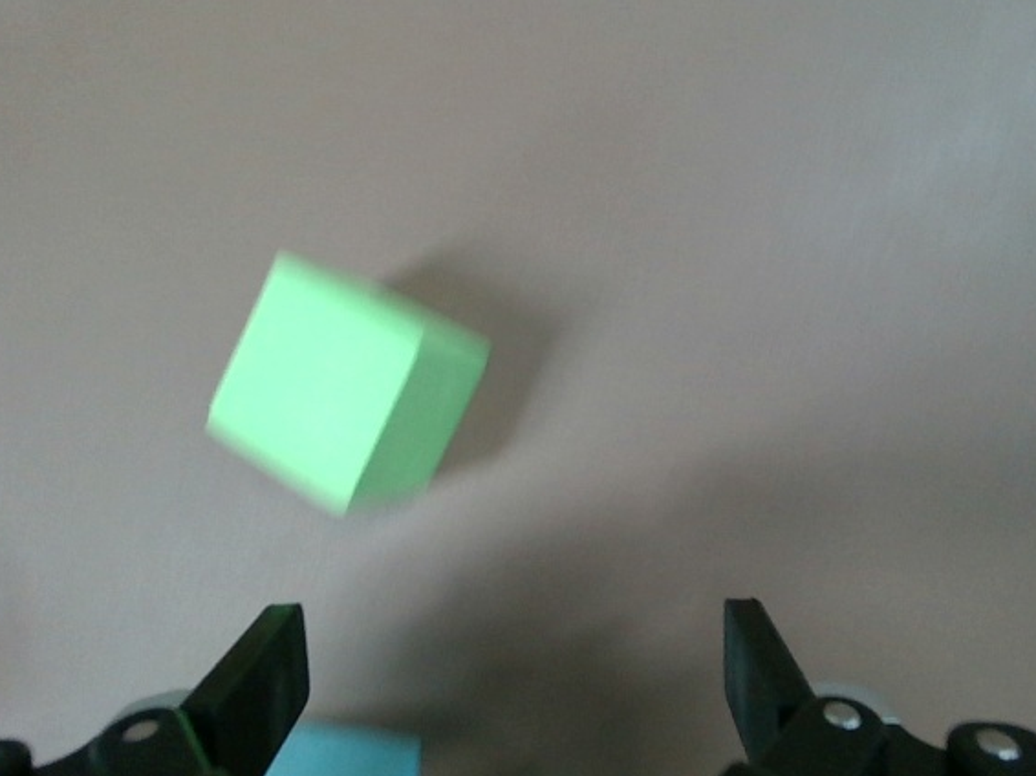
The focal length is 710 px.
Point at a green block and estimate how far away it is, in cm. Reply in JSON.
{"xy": [346, 387], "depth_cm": 22.1}
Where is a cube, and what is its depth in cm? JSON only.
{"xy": [323, 756], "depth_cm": 28.8}
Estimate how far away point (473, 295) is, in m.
0.28
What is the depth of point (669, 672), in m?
0.25
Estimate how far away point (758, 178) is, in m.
0.25
